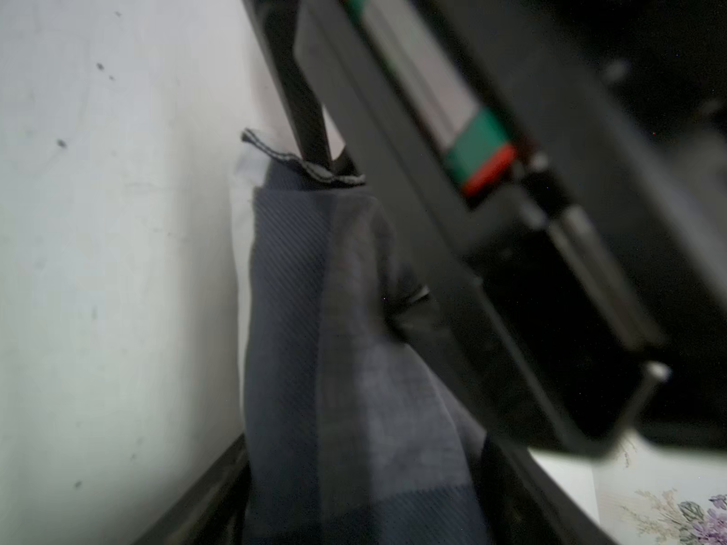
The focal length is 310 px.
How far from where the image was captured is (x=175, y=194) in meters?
0.087

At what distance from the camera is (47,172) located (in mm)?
69

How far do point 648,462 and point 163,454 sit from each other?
1.941ft

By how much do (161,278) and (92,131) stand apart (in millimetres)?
37

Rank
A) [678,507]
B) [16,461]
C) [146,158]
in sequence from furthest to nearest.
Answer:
[678,507], [146,158], [16,461]

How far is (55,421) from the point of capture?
2.60 inches

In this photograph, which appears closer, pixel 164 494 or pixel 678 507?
pixel 164 494

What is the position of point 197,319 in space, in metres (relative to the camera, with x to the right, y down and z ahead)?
(-0.048, 0.013, 0.088)

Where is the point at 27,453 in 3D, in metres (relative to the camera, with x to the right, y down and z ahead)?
(-0.068, 0.034, 0.063)

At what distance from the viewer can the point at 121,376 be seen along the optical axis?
0.075 metres

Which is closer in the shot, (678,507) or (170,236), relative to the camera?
(170,236)

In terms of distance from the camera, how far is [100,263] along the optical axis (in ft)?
0.242

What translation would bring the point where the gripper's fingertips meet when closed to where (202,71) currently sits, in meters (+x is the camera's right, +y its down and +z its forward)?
(-0.052, -0.109, 0.001)

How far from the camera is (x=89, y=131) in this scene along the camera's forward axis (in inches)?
2.96

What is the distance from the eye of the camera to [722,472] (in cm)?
37.4

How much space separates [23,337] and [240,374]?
48 millimetres

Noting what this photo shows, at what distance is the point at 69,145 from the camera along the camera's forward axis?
72mm

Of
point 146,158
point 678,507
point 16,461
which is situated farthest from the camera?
point 678,507

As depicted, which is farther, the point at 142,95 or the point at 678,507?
the point at 678,507

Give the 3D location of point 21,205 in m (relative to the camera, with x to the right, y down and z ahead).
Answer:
(-0.073, -0.013, 0.066)

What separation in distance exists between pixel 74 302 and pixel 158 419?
3.3 cm

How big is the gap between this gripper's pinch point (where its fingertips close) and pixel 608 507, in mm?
572

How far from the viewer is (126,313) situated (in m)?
0.076

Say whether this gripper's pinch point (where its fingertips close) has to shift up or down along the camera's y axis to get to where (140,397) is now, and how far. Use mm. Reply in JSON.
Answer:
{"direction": "up", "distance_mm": 21}

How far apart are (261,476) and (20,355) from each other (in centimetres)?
5.6

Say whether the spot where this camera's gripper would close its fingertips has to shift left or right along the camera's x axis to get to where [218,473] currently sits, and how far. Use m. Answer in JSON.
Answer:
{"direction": "left", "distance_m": 0.035}

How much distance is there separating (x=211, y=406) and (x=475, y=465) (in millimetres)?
77
